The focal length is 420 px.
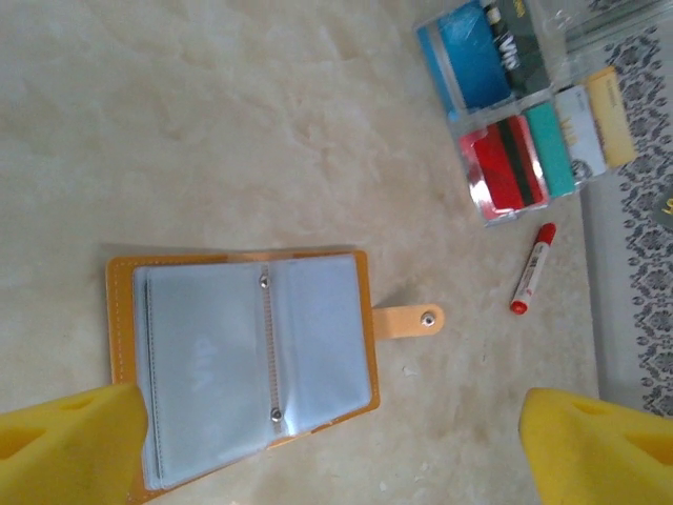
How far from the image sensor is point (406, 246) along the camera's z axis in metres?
0.320

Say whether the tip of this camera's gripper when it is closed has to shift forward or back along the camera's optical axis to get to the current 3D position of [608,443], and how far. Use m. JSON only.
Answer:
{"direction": "back", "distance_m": 0.028}

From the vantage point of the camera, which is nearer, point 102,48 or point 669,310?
point 102,48

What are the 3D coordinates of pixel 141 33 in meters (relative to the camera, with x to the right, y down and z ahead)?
(-0.091, -0.108, 0.199)

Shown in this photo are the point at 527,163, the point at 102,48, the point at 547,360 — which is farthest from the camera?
the point at 547,360

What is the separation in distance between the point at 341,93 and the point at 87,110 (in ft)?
0.547

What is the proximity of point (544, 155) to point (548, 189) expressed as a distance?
3.3 cm

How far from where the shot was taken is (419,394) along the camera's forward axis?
12.27 inches

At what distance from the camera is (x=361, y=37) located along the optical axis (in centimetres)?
31.1

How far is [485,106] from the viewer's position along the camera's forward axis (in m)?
0.368

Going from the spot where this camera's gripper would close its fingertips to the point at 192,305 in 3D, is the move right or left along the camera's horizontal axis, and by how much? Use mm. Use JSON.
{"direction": "left", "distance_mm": 64}

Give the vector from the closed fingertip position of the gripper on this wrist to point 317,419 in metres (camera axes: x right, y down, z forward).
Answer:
(-0.008, 0.058, 0.138)

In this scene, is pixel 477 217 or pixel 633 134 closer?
pixel 477 217

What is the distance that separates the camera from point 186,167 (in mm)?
207

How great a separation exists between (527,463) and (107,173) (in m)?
0.453

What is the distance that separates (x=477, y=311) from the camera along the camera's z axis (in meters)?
0.382

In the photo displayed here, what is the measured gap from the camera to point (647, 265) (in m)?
0.615

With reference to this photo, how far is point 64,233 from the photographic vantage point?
0.169 meters

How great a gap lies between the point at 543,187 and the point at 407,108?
0.497 feet

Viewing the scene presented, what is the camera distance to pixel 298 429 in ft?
0.734

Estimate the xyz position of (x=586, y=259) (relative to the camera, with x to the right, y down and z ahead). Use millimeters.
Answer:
(381, 5, 609)

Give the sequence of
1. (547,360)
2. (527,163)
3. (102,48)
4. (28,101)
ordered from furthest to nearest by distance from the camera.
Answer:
1. (547,360)
2. (527,163)
3. (102,48)
4. (28,101)

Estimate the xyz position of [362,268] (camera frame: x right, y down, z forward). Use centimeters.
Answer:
(2.1, 0.8, 27.3)

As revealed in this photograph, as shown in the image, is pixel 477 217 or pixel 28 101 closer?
pixel 28 101

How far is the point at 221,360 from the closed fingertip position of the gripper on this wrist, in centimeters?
11.8

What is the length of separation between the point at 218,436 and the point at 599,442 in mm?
167

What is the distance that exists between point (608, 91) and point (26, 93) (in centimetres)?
43.9
